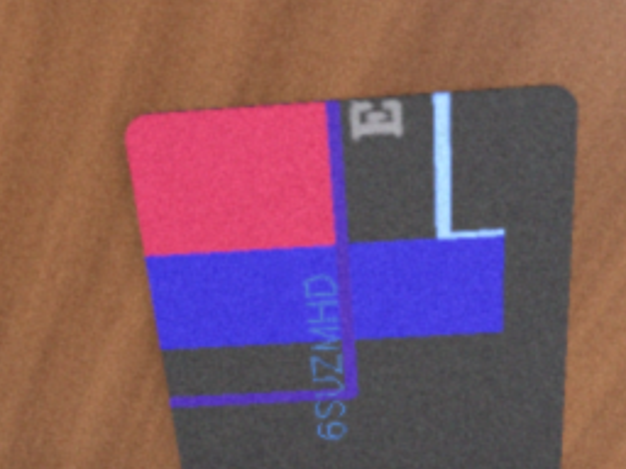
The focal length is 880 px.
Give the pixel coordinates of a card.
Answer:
(365, 350)

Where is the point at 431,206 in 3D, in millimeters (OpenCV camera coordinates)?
(15, -3, 109)

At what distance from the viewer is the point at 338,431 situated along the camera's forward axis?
4.87 inches

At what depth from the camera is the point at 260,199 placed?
0.109 m

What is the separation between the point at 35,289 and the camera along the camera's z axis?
11.6 cm

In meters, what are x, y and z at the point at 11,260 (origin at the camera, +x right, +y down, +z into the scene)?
(-0.039, 0.003, 0.114)

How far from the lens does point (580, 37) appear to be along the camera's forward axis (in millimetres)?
100

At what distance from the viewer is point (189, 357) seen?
4.68 inches

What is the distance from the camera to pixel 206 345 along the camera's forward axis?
118 mm

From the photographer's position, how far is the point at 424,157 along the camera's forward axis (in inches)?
4.17

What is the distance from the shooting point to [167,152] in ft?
0.348
